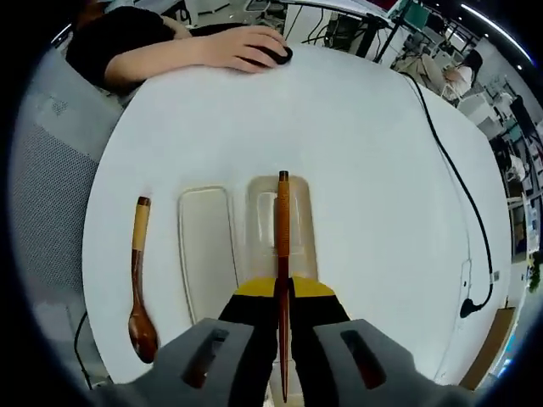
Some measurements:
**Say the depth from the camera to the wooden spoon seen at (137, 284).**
Around 11.8 centimetres.

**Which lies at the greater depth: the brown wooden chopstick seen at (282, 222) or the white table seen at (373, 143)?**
The white table.

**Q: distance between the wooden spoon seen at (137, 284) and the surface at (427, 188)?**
Around 36.5 centimetres.

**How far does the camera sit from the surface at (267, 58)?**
Around 20.7 centimetres.

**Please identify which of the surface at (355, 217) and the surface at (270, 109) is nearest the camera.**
The surface at (355, 217).

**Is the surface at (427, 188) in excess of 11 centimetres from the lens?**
Yes.

